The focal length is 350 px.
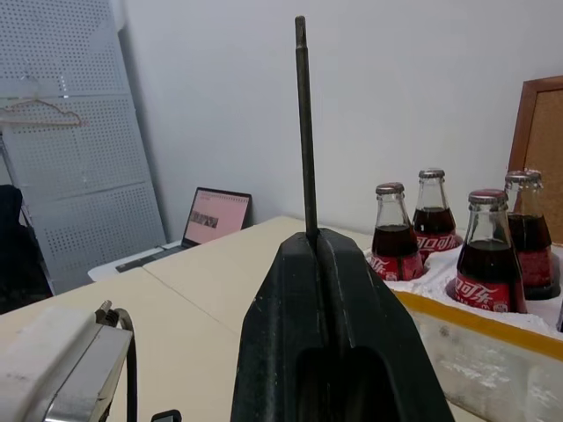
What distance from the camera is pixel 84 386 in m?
0.094

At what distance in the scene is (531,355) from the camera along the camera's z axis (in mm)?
246

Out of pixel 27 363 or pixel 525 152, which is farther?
pixel 525 152

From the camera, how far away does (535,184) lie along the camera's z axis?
1.064 feet

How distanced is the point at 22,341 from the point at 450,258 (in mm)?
375

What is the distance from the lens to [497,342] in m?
0.262

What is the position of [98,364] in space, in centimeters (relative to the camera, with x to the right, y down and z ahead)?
(-5.4, 4.5, 10.2)

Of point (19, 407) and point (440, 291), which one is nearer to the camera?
point (19, 407)

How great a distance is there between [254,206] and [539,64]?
30.46 inches

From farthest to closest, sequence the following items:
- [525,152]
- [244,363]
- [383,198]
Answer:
1. [525,152]
2. [383,198]
3. [244,363]

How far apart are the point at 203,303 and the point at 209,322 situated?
6.1 centimetres

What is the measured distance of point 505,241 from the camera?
0.283 meters

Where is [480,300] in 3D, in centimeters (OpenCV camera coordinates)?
(16.8, 7.4, 28.7)

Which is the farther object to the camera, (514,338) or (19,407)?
(514,338)

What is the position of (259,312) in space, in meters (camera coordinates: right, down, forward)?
(-0.004, 0.020, 0.068)

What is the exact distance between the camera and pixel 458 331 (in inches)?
11.17

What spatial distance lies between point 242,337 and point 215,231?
1.139 m

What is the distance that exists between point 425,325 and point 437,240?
0.123 metres

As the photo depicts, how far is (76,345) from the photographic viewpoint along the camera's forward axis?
0.104m

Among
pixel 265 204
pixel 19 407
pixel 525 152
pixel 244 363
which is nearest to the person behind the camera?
pixel 244 363

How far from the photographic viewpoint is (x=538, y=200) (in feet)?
1.083

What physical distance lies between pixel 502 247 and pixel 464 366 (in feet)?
0.346

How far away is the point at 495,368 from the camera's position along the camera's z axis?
271 mm
